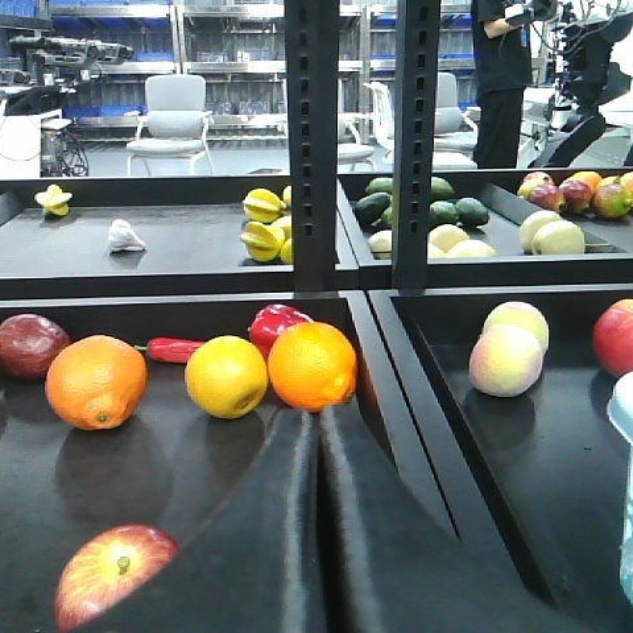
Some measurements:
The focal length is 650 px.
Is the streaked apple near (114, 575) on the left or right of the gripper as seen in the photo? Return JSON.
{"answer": "left"}
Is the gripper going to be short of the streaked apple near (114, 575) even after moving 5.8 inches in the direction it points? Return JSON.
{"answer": true}
